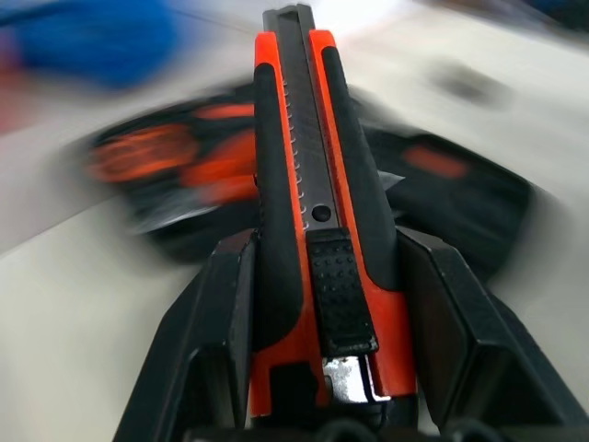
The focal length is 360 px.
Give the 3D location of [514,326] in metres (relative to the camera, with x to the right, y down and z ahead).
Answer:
(0.037, 0.017, 0.060)

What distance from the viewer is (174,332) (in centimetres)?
6.2

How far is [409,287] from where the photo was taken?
7.9 centimetres

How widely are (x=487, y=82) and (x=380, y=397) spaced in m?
0.412

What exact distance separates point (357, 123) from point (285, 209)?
0.040m

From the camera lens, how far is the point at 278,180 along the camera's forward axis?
0.100 meters

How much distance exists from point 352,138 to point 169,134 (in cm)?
19.1

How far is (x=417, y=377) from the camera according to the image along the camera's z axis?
0.243 feet

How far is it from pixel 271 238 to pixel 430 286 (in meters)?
0.038

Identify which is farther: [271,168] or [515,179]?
[515,179]

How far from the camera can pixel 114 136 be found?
0.816ft

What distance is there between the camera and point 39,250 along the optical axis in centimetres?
21.8

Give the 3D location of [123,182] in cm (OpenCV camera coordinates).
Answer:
(-10.7, -2.5, 22.8)

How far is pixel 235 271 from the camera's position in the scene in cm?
7.0

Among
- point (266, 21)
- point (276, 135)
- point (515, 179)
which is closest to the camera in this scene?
point (276, 135)

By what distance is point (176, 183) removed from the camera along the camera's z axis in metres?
0.234

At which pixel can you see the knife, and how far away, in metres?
(313, 184), 0.100 metres

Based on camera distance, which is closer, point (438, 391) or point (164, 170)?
point (438, 391)
